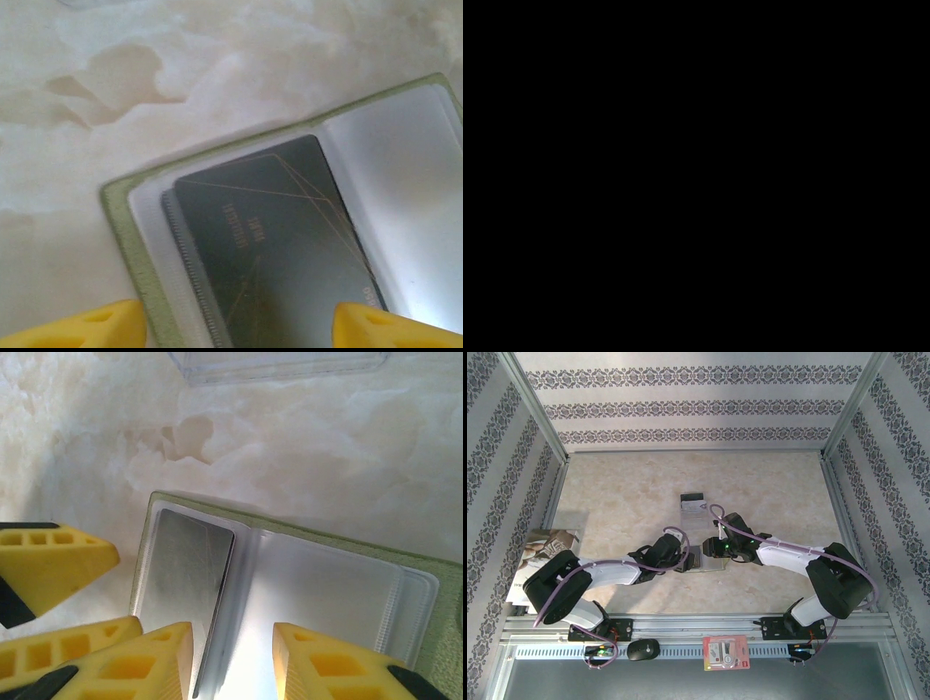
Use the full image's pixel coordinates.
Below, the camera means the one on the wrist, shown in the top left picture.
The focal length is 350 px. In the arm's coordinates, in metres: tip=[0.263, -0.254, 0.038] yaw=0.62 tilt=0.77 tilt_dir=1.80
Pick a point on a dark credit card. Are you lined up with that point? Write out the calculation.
Dark credit card: pixel (269, 260)
Where the gripper would land if lowered straight down: (213, 311)
Error right in the picture ≈ 0.019 m
Error up in the picture ≈ 0.017 m
Picture right, in the arm's axes = (cos(yaw), sin(yaw)) = (cos(0.62), sin(0.62)) = (0.814, 0.581)
Picture up, in the arm's axes = (-sin(yaw), cos(yaw)) = (-0.581, 0.814)
Move = error right × picture right + error up × picture up = 0.019 × (0.814, 0.581) + 0.017 × (-0.581, 0.814) = (0.006, 0.025) m
New position = tip + move = (0.263, -0.254) + (0.006, 0.025) = (0.269, -0.229) m
Length of the move = √(0.006² + 0.025²) = 0.026 m
Lined up (within 0.02 m)? 0.026 ≥ 0.02, so no
